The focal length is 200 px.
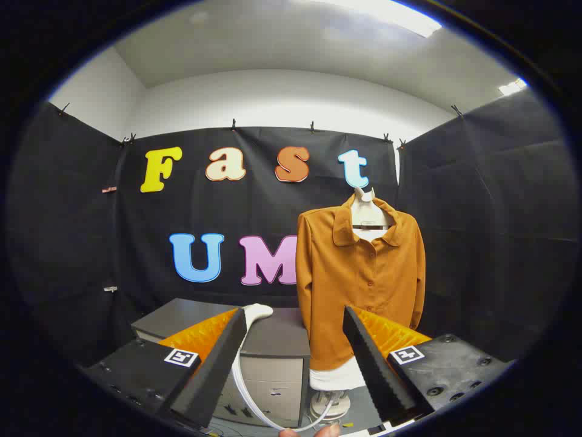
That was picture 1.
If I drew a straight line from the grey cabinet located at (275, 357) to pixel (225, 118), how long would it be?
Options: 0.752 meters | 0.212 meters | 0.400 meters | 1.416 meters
1.416 meters
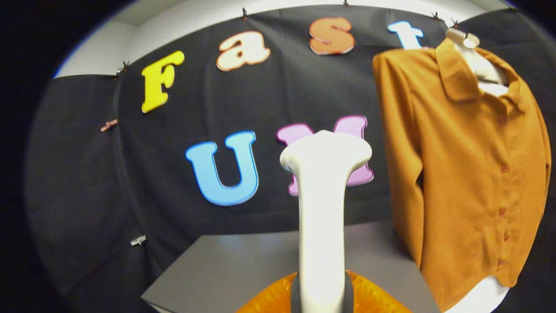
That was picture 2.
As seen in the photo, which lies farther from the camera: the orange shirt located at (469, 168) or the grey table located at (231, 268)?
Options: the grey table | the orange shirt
the grey table
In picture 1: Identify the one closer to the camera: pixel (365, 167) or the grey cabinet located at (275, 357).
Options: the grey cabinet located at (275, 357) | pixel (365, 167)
the grey cabinet located at (275, 357)
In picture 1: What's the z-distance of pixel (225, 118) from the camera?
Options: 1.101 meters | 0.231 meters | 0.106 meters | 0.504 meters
1.101 meters
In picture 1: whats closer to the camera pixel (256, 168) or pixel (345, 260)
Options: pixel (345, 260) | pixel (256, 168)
pixel (345, 260)
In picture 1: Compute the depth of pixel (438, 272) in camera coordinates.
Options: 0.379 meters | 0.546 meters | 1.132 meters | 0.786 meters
0.786 meters
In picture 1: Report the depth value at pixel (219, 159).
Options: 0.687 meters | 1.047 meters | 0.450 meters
1.047 meters
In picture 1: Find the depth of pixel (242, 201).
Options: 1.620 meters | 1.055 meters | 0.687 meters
1.055 meters
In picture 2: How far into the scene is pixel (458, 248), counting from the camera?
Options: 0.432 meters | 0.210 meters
0.210 meters
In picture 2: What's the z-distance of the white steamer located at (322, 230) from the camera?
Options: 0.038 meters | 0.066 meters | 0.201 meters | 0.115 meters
0.115 meters
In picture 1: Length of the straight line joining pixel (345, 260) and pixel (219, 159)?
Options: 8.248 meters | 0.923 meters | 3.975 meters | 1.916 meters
0.923 meters
